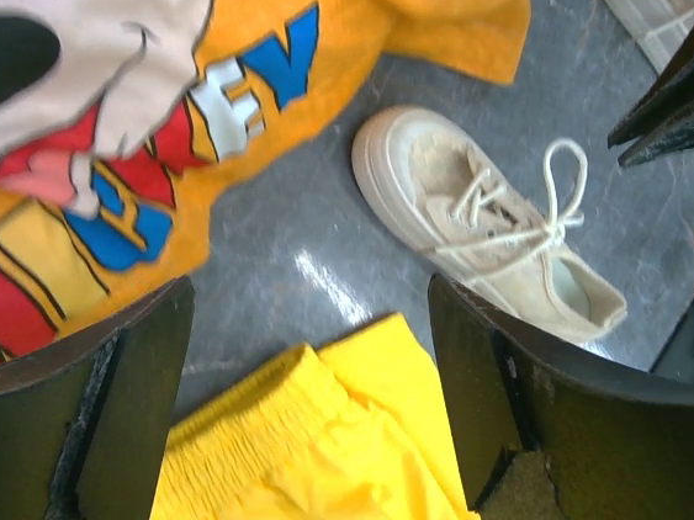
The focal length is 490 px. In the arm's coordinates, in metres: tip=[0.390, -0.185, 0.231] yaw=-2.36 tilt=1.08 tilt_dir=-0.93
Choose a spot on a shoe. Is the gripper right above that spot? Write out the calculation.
Shoe: pixel (427, 180)
Going straight down, the gripper lands at: (237, 303)
Offset right in the image ~ 0.142 m
Offset up in the image ~ 0.095 m
Image right, in the arm's axes = (cos(yaw), sin(yaw)) = (cos(-2.36), sin(-2.36)) = (-0.710, -0.704)
Image up, in the arm's axes = (-sin(yaw), cos(yaw)) = (0.704, -0.710)
Move = offset right * image right + offset up * image up = 0.142 * (-0.710, -0.704) + 0.095 * (0.704, -0.710) = (-0.034, -0.167) m
Target = tip + move = (0.390, -0.185) + (-0.034, -0.167) = (0.356, -0.352) m
Distance to move = sqrt((-0.034)**2 + (-0.167)**2) = 0.170 m
Lined up (within 0.02 m)? 0.170 >= 0.02, so no
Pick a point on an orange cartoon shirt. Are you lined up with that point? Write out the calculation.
Orange cartoon shirt: pixel (109, 75)
Going straight down, the gripper lands at: (237, 303)
Offset right in the image ~ -0.075 m
Offset up in the image ~ 0.099 m
Image right, in the arm's axes = (cos(yaw), sin(yaw)) = (cos(-2.36), sin(-2.36)) = (-0.710, -0.704)
Image up, in the arm's axes = (-sin(yaw), cos(yaw)) = (0.704, -0.710)
Move = offset right * image right + offset up * image up = -0.075 * (-0.710, -0.704) + 0.099 * (0.704, -0.710) = (0.123, -0.017) m
Target = tip + move = (0.390, -0.185) + (0.123, -0.017) = (0.513, -0.202) m
Distance to move = sqrt(0.123**2 + (-0.017)**2) = 0.124 m
Lined up (within 0.02 m)? 0.124 >= 0.02, so no
